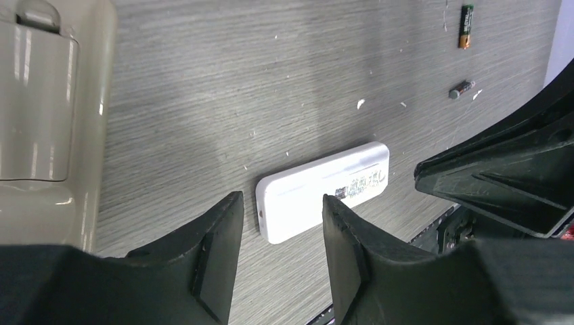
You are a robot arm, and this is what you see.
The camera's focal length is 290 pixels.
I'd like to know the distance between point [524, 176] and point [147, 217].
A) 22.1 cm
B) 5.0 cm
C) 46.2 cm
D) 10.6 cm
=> A
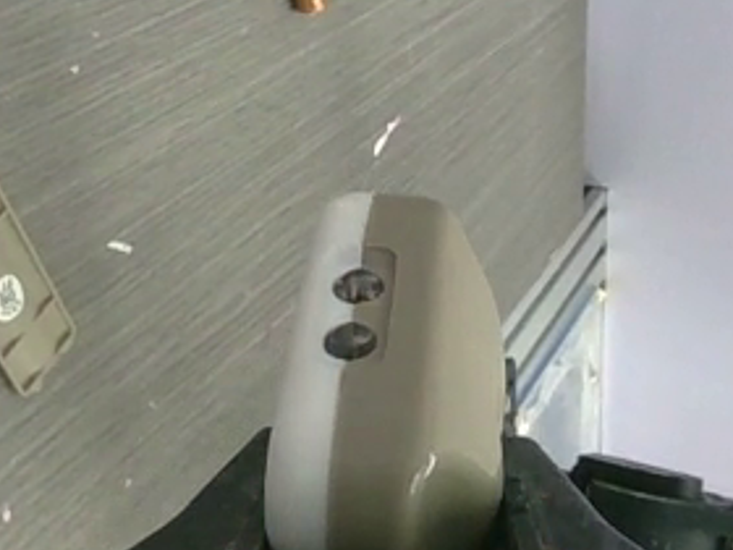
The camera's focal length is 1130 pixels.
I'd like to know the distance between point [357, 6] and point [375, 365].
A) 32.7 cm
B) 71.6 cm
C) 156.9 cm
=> A
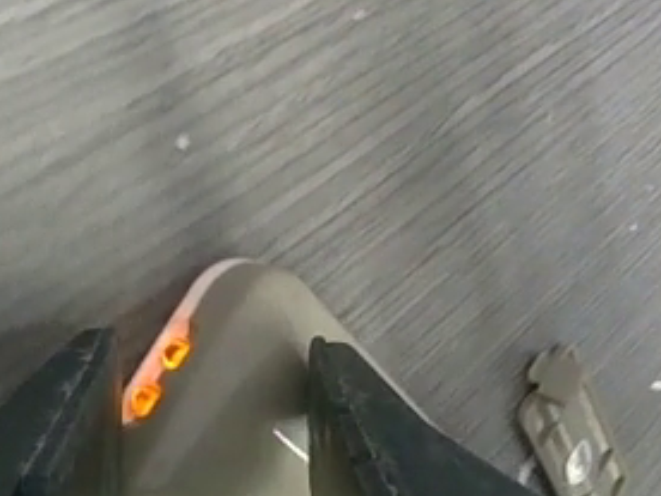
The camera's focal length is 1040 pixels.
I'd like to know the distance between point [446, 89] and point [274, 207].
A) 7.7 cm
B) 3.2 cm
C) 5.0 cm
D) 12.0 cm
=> C
